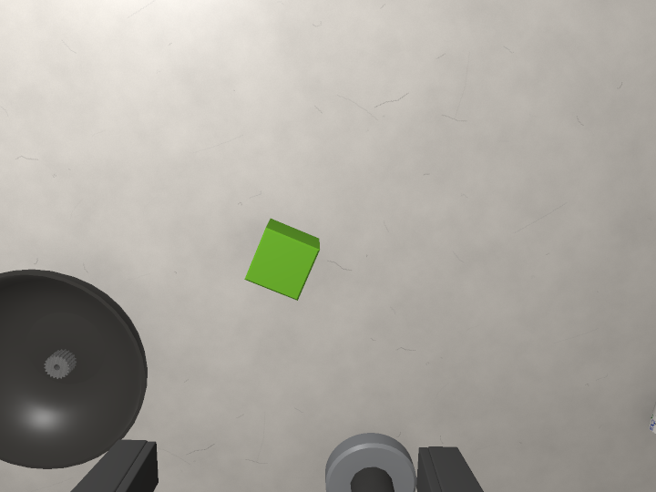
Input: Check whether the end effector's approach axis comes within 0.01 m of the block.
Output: No.
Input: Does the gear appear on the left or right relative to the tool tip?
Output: left
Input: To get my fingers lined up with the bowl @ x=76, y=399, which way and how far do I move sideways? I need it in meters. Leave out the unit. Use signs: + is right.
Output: -0.231
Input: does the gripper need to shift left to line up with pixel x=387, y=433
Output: No.
